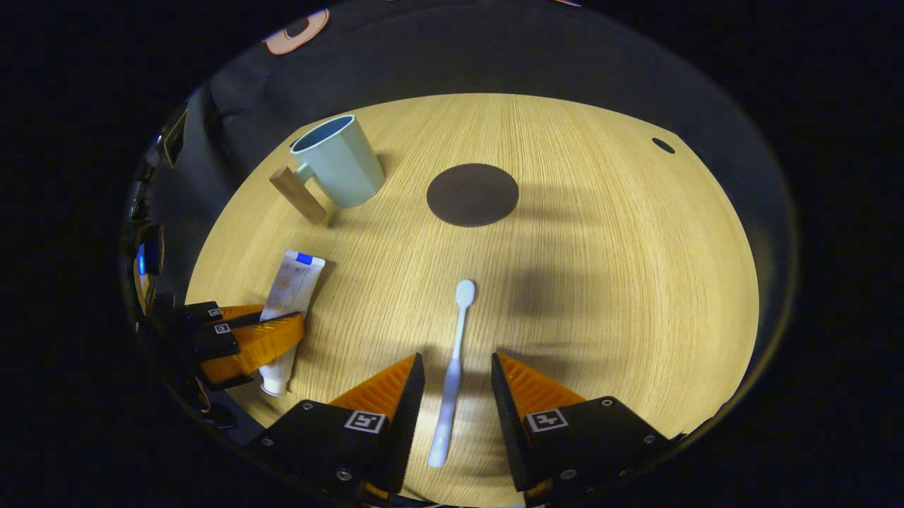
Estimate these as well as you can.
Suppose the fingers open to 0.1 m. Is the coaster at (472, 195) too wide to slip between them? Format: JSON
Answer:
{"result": false}
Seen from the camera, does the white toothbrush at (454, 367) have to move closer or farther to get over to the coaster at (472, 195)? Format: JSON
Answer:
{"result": "farther"}
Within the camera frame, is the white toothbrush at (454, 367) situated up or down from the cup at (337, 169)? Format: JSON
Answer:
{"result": "down"}
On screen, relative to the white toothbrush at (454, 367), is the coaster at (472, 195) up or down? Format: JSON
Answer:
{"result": "up"}
